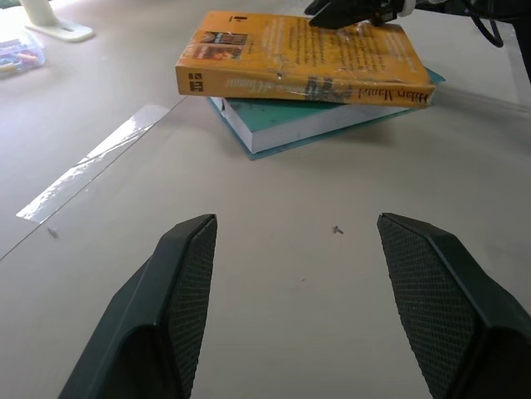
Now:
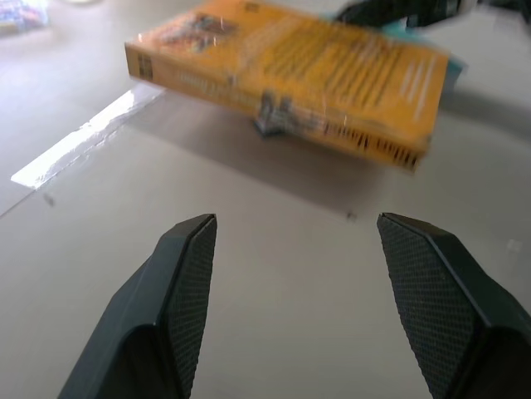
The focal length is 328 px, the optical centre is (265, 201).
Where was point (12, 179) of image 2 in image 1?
[18, 215]
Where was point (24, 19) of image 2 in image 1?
[23, 61]
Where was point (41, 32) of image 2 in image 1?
[39, 73]
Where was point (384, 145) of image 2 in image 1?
moved
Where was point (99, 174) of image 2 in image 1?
[100, 204]
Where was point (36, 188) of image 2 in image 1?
[41, 223]
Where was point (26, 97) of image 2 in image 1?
[28, 136]
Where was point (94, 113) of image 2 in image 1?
[93, 146]
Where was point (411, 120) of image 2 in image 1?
moved
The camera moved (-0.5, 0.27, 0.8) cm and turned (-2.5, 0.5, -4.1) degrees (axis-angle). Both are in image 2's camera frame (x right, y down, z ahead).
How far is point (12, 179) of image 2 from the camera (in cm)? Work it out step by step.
Match in image 1: (18, 215)
Lens distortion: small
Corrected for the turn = (18, 215) rotated by (2.5, -0.5, 4.1) degrees = (14, 183)
Shift in y = 183 - 179 = 4 px, too small to triangulate
Depth by eye: about 22.8 cm
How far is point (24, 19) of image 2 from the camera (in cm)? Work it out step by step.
Match in image 1: (23, 61)
Lens distortion: too large to triangulate
Depth by eye: about 37.7 cm
